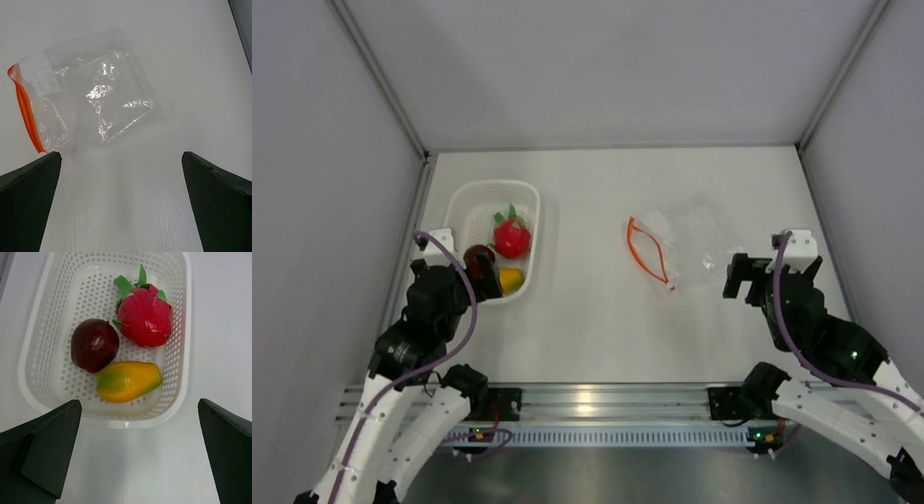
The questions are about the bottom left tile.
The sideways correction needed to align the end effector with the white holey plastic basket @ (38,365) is 6.1 inches left.
